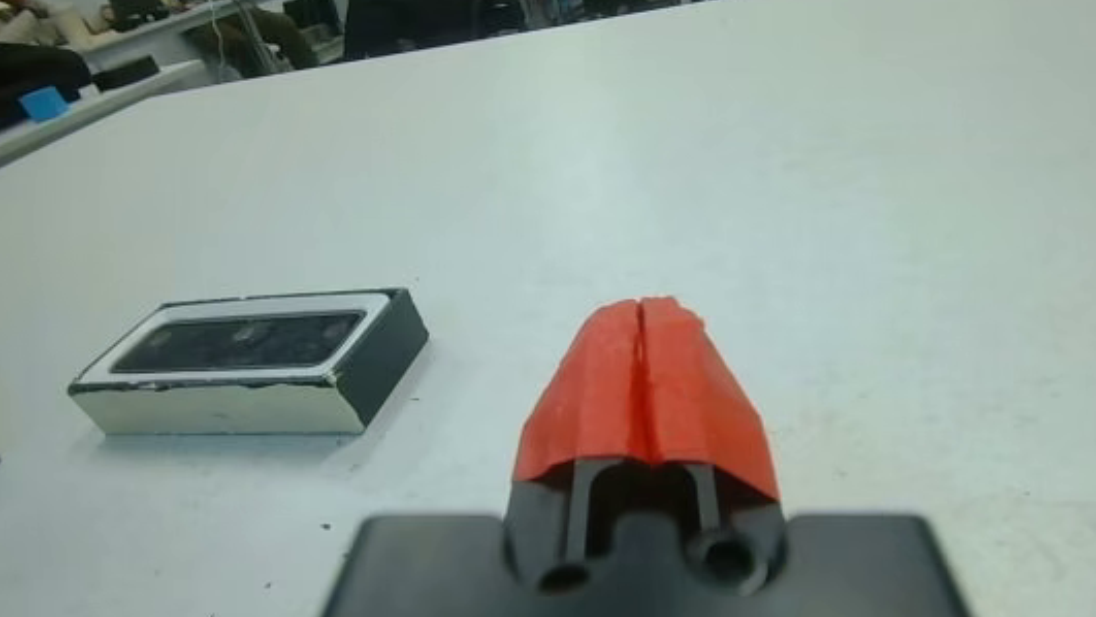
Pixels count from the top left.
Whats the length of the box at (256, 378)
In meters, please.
Roughly 0.111 meters.
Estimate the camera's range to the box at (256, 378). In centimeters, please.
17.9 centimeters.
